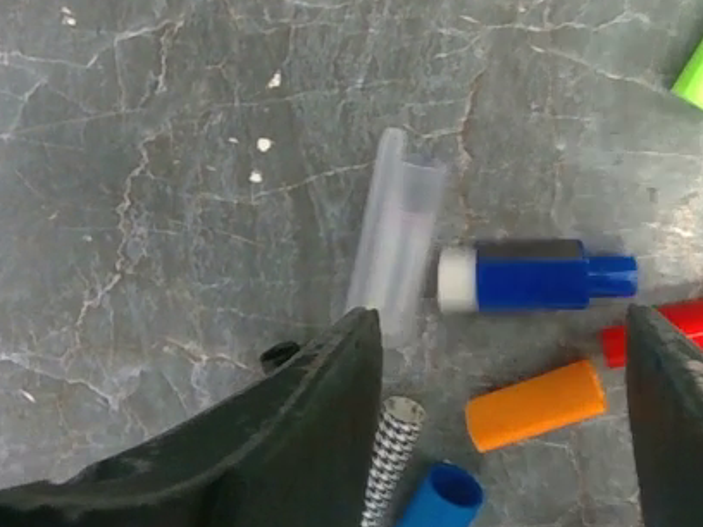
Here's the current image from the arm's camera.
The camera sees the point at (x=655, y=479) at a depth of 4 in.
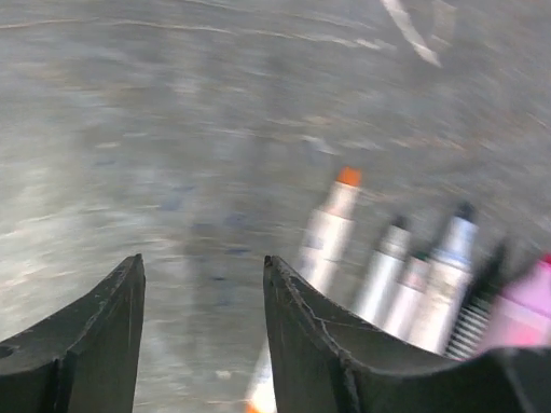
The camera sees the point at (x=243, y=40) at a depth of 7 in.
